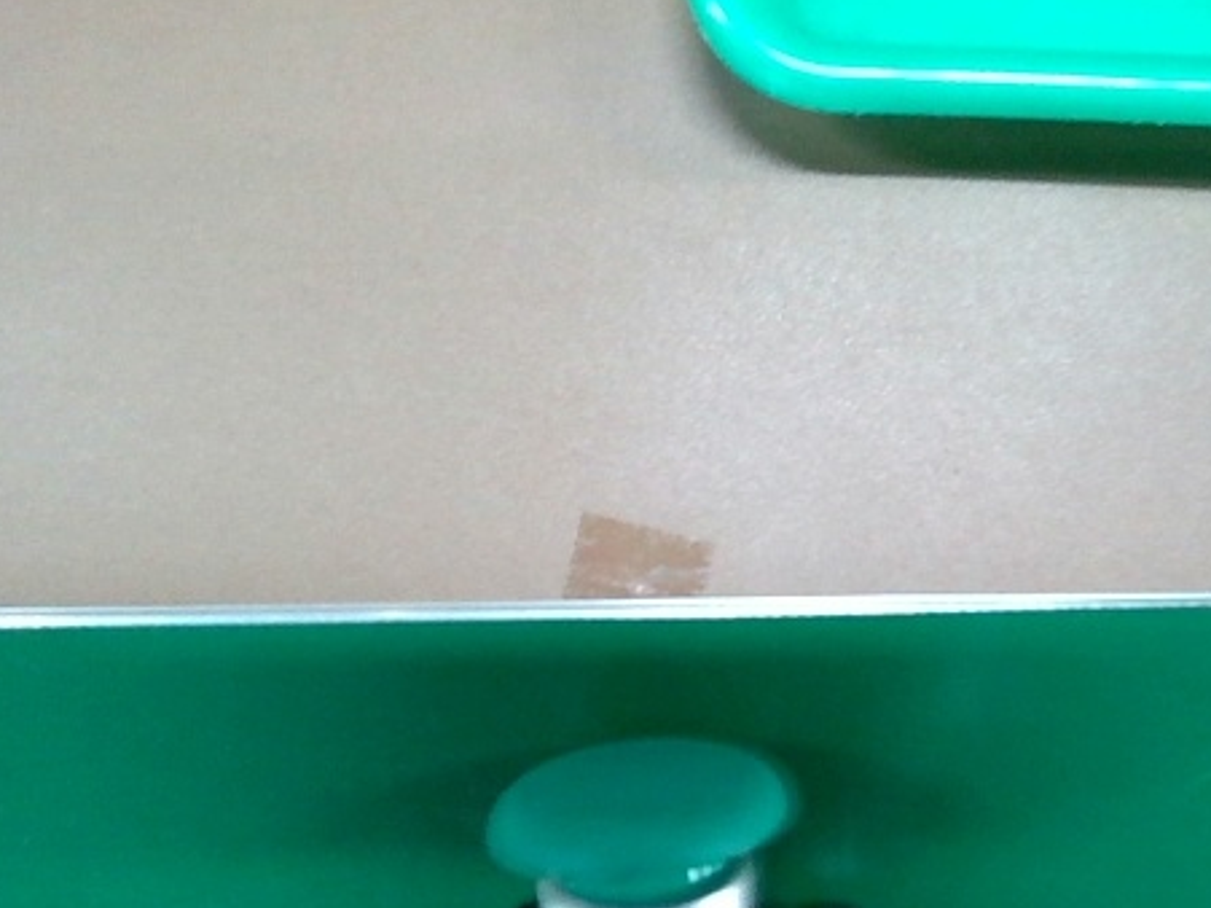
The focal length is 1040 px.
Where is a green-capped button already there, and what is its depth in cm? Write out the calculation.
Location: (637, 823)
Opposite edges: (490, 823), (788, 823)
Span in pixels = 788 - 490 = 298 px
Real span ≈ 3.9 cm
Distance from the camera = focal length × real span / span in pixels = 1040 × 3.9 / 298 = 13.6 cm
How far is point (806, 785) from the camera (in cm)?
15.3
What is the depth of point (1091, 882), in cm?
15.3
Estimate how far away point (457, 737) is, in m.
0.154
